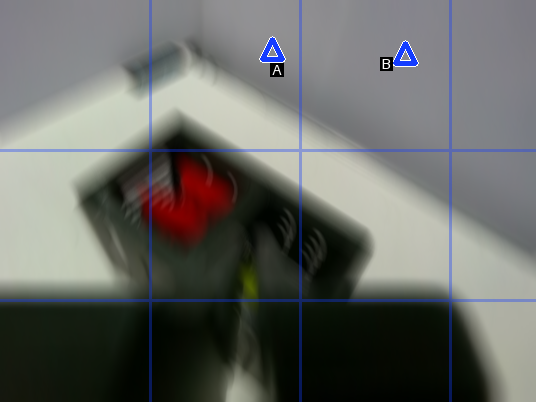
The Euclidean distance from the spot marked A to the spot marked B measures 20.4 centimeters.
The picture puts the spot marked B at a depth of 40.6 centimeters.
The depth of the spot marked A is 51.7 centimeters.
